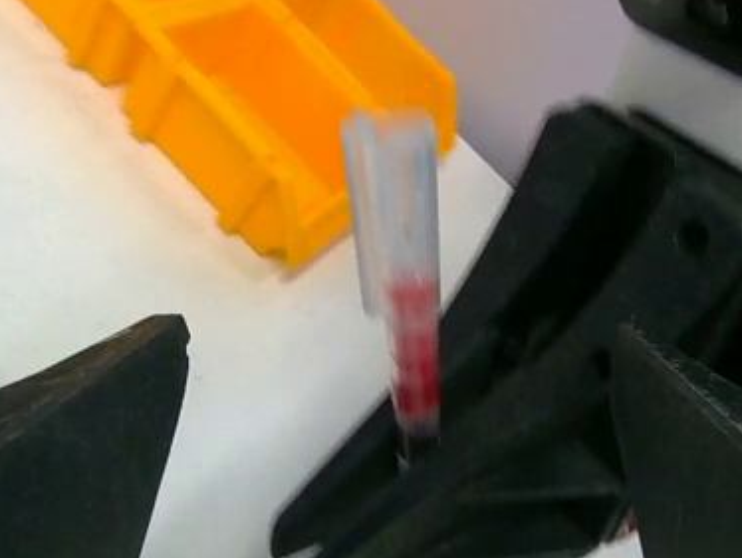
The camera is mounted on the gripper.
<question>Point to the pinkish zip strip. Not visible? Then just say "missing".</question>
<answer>missing</answer>
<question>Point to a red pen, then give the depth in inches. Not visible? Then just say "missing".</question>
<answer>(395, 269), 5 inches</answer>
